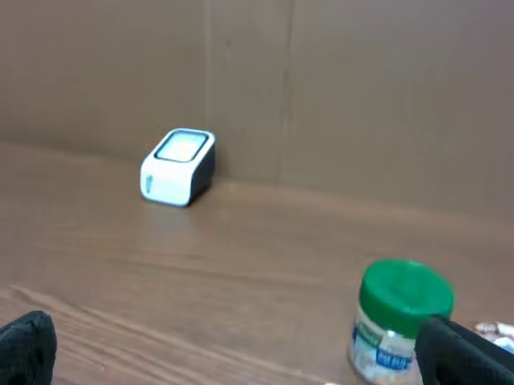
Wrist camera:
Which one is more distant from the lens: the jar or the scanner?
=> the scanner
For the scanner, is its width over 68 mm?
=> yes
